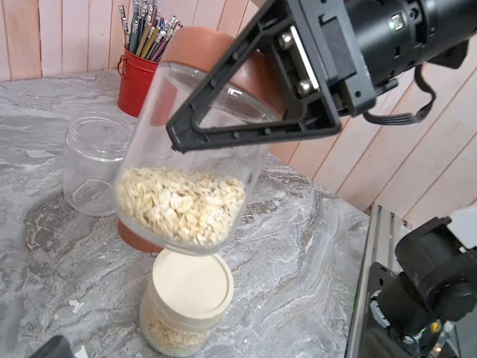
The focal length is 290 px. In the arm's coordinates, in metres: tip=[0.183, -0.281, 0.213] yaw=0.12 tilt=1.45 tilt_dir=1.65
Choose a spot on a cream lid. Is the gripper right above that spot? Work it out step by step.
Cream lid: at (192, 281)
Spot straight below the gripper: below the image
Error right in the image: about 0.014 m
Error up in the image: about 0.120 m
Image right, in the arm's axes = (cos(yaw), sin(yaw)) = (cos(0.12), sin(0.12)) = (0.993, 0.120)
Image up, in the arm's axes = (-sin(yaw), cos(yaw)) = (-0.120, 0.993)
Move = error right * image right + error up * image up = 0.014 * (0.993, 0.120) + 0.120 * (-0.120, 0.993) = (0.000, 0.121) m
Goal = tip + move = (0.183, -0.281) + (0.000, 0.121) = (0.183, -0.160) m
Distance to move = sqrt(0.000^2 + 0.121^2) = 0.121 m
Lined up (within 0.02 m)? 0.121 >= 0.02, so no
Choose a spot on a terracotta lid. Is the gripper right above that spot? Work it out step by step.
Terracotta lid: at (198, 45)
Spot straight below the gripper: below the image
Error right in the image: about -0.029 m
Error up in the image: about 0.112 m
Image right, in the arm's axes = (cos(yaw), sin(yaw)) = (cos(0.12), sin(0.12)) = (0.993, 0.120)
Image up, in the arm's axes = (-sin(yaw), cos(yaw)) = (-0.120, 0.993)
Move = error right * image right + error up * image up = -0.029 * (0.993, 0.120) + 0.112 * (-0.120, 0.993) = (-0.042, 0.108) m
Goal = tip + move = (0.183, -0.281) + (-0.042, 0.108) = (0.141, -0.173) m
Distance to move = sqrt((-0.042)^2 + 0.108^2) = 0.116 m
Lined up (within 0.02 m)? 0.116 >= 0.02, so no
